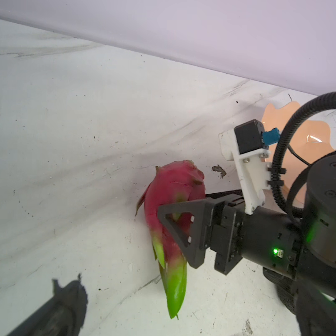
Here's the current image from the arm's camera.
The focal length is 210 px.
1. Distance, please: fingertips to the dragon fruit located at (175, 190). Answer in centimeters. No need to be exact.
approximately 17 cm
